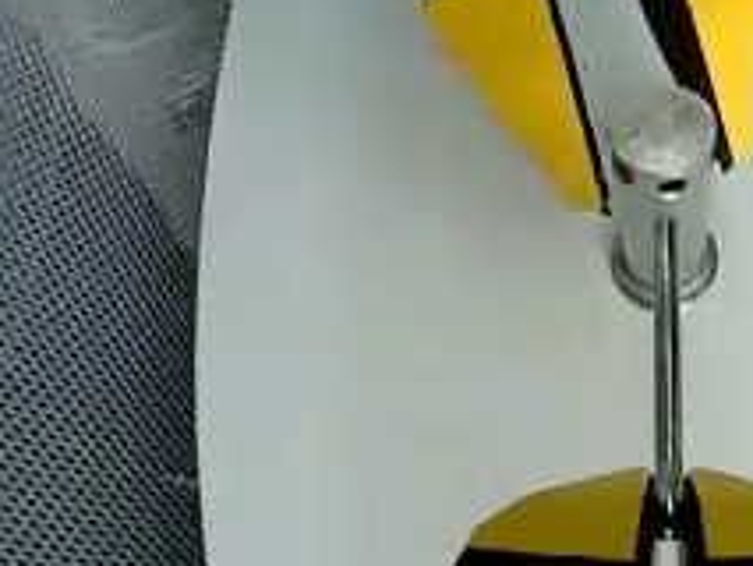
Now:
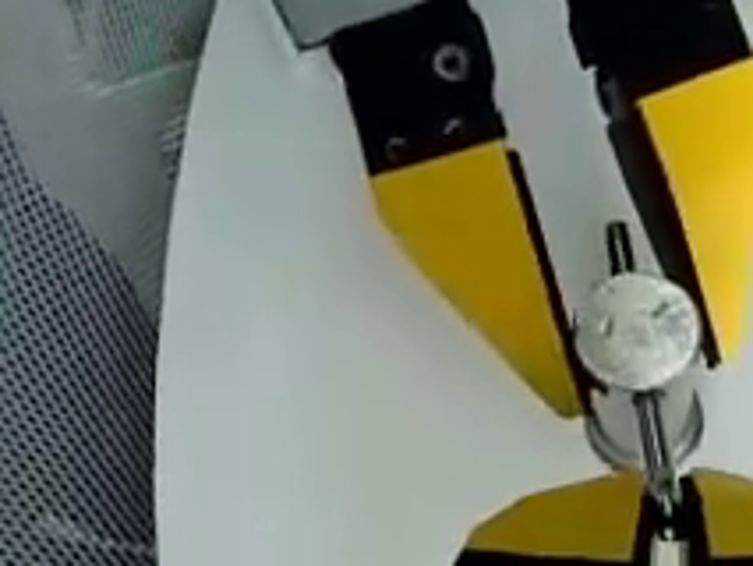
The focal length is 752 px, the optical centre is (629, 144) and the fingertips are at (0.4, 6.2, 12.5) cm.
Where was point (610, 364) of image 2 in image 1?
[635, 156]
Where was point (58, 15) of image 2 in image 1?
out of view
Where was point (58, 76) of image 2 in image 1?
[80, 30]
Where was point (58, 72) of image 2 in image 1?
[80, 27]
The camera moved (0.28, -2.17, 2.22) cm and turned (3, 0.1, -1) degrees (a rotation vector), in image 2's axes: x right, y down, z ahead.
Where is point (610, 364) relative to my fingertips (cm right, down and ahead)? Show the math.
Match in image 1: (635, 156)
Lens distortion: small
With the camera's turn undone = (635, 156) rotated by (-3, -0.1, 1) degrees = (633, 196)
Shift in y = 196 - 364 = -168 px
Pixels from centre = 196 - 144 = 52 px
Depth = (focal length * move down - pixels from centre * move ahead) / shift = (752 * (-2.17) - 52 * 2.22) / (-168) = (-1631.84 - 115.44) / (-168) = -1747.28 / (-168) = 10.4 cm
Right of the camera = (x - centre x) * depth / focal length = (610 - 629) * 10.4 / 752 = -0.3 cm
Down from the camera = (y - centre y) * depth / focal length = (364 - 144) * 10.4 / 752 = 3.0 cm
From the fingertips = (right, down, depth) - fingertips = (-0.3, 3.0, 10.4) - (0.4, 6.2, 12.5) = (-0.7, -3.2, -2.1) cm
Between the fingers? no
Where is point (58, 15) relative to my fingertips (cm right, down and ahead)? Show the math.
Match in image 1: out of view, so can't triangulate
Depth ≈ 21.2 cm
Right of the camera ≈ -20.8 cm
Down from the camera ≈ -4.7 cm
From the fingertips = (right, down, depth) - fingertips = (-20.8, -4.7, 21.2) - (0.4, 6.2, 12.5) = (-21.2, -10.9, 8.7) cm
Between the fingers? no
